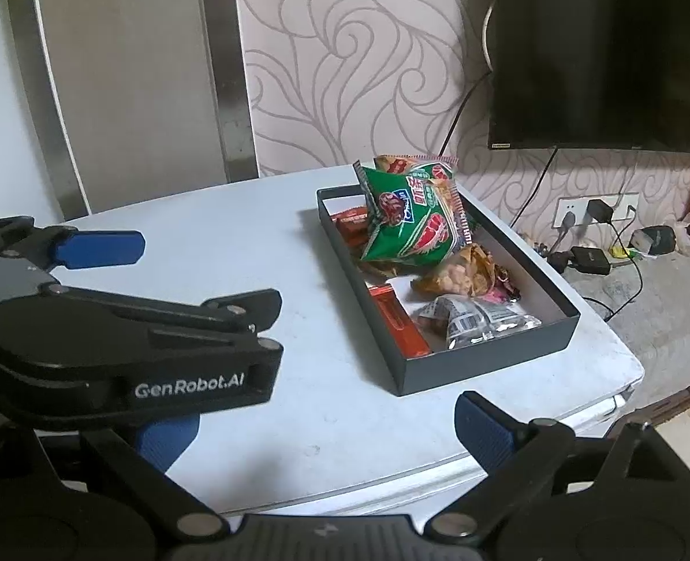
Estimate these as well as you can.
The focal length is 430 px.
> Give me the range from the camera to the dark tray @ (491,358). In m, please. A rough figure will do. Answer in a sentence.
The depth of the dark tray @ (491,358) is 0.32 m.
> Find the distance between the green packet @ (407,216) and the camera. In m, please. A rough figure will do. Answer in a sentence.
From the viewpoint of this photo, the green packet @ (407,216) is 0.38 m away.
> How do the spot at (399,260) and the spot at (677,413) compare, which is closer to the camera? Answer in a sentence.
Between the spot at (399,260) and the spot at (677,413), the one more in the foreground is the spot at (399,260).
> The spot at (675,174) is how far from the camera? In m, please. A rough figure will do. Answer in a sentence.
In camera coordinates, the spot at (675,174) has a depth of 1.05 m.
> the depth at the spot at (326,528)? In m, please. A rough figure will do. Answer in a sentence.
From where the picture was taken, the spot at (326,528) is about 0.05 m away.
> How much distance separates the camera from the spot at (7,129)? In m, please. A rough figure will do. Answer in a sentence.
From the lens, the spot at (7,129) is about 0.58 m away.
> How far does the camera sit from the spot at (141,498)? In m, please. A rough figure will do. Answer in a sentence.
The spot at (141,498) has a depth from the camera of 0.06 m.
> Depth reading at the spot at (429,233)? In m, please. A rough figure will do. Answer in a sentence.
In camera coordinates, the spot at (429,233) has a depth of 0.39 m.
